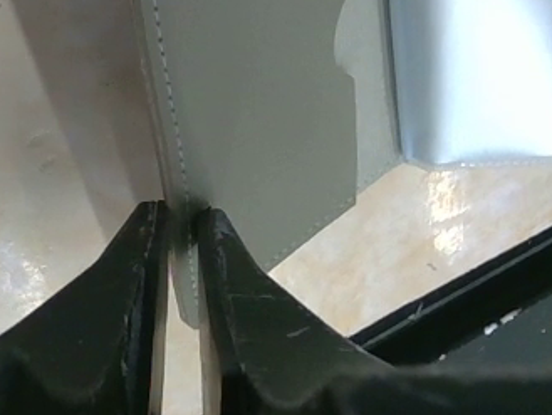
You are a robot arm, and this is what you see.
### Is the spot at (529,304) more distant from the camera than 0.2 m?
yes

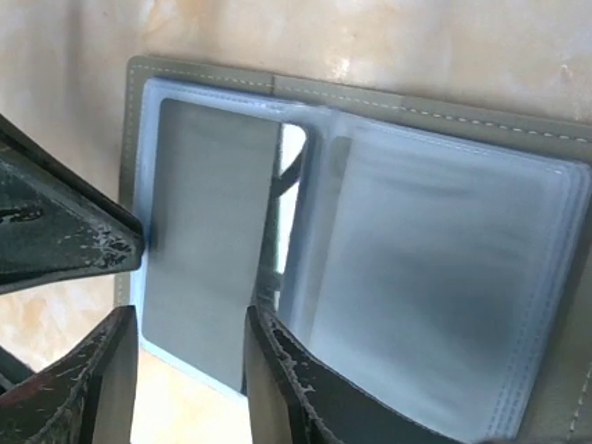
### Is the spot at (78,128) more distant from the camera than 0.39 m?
no

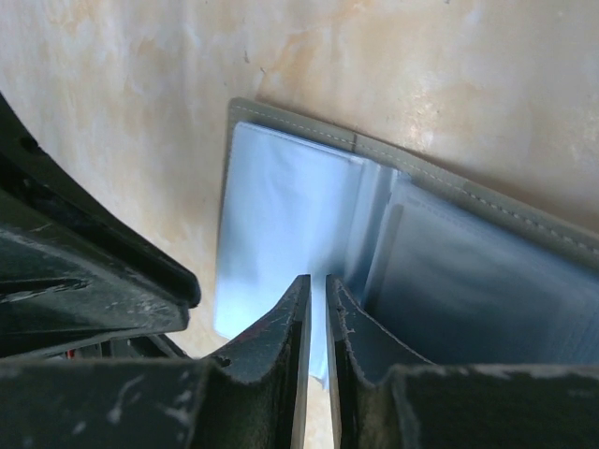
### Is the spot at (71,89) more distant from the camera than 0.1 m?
yes

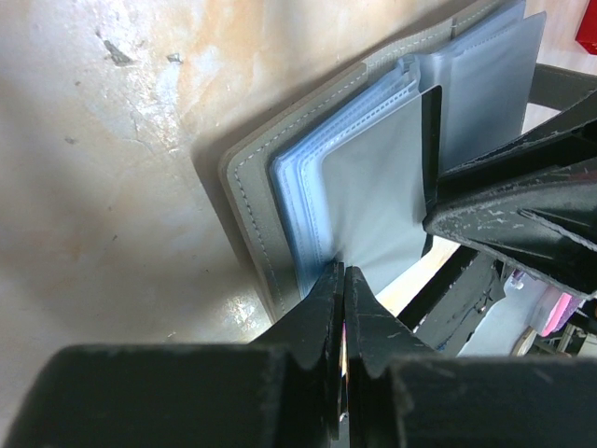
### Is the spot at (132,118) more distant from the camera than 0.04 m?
yes

